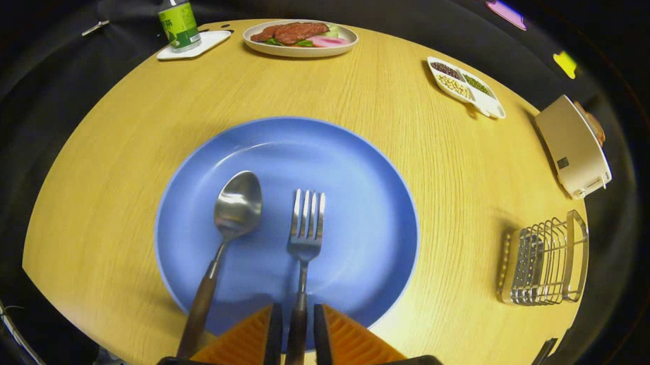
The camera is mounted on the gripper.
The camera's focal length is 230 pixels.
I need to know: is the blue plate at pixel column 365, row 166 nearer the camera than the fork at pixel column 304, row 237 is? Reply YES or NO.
NO

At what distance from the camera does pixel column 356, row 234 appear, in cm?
about 18.4 cm

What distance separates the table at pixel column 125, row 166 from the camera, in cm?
about 20.4 cm

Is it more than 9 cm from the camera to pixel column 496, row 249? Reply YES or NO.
YES

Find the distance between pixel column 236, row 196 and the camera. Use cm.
about 17.9 cm

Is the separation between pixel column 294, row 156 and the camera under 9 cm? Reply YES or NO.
NO

